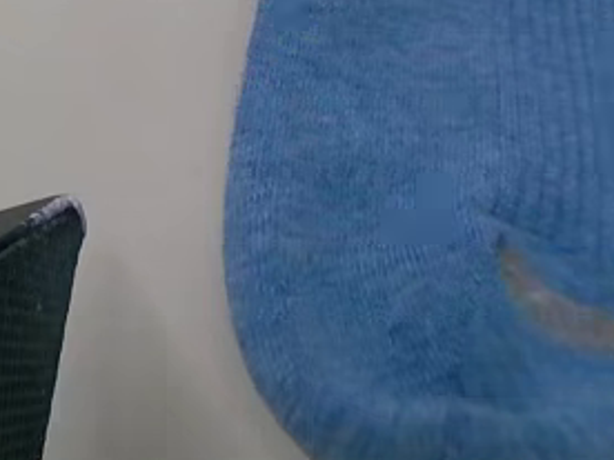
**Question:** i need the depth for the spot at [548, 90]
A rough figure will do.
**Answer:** 5 in.

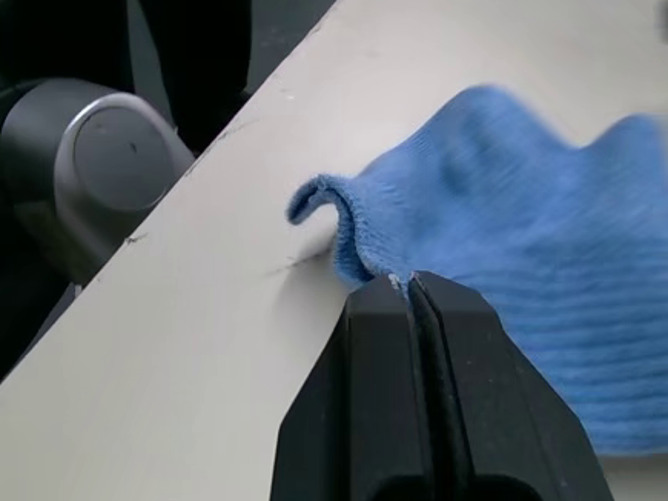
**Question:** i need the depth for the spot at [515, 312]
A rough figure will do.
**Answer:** 5 in.

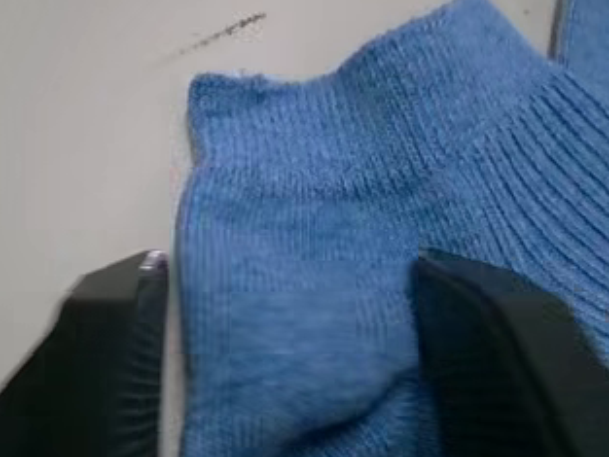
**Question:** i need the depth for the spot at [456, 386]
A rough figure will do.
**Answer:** 3 in.

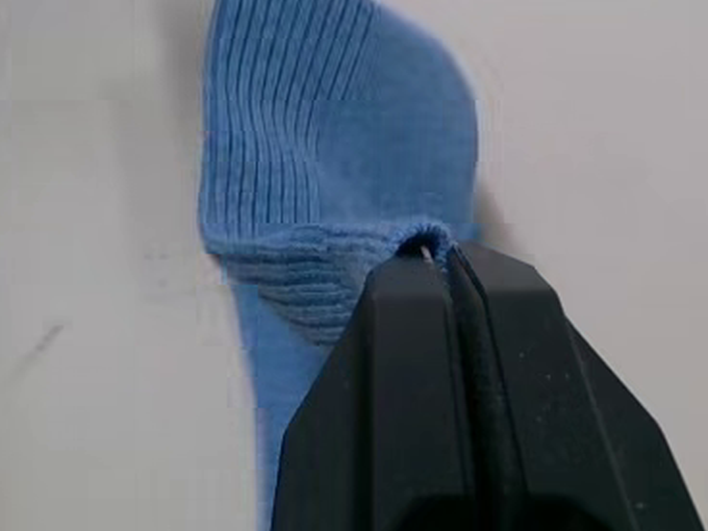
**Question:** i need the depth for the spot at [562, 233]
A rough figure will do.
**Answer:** 10 in.

